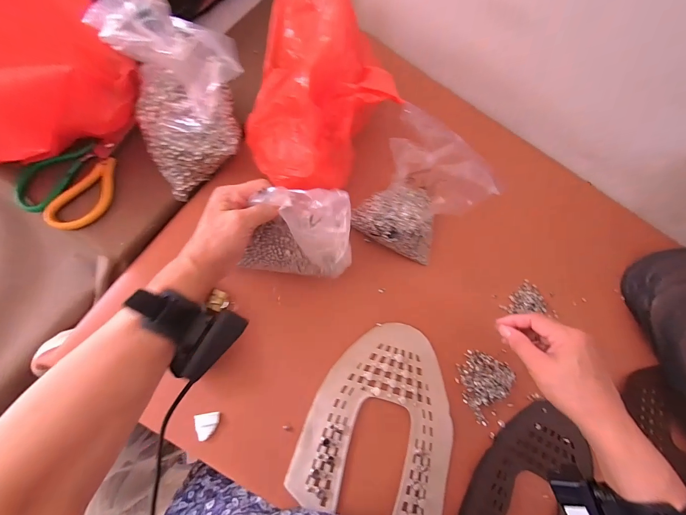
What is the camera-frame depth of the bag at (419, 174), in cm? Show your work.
Opposite edges: (455, 133), (397, 254)
Actual size parallel to the image plane ≈ 18.5 cm
Size in pixels = √((455 − 397)² + (254 − 133)²) = 134 px
Focal length ≈ 300 px
Depth = focal length × actual size ÷ size in pixels = 300 × 18.5 ÷ 134 = 41.4 cm
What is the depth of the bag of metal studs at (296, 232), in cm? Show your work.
Opposite edges: (239, 262), (351, 261)
Actual size parallel to the image plane ≈ 12.5 cm
Size in pixels = √((351 − 239)² + (262 − 261)²) = 112 px
Depth = focal length × actual size ÷ size in pixels = 300 × 12.5 ÷ 112 = 33.5 cm
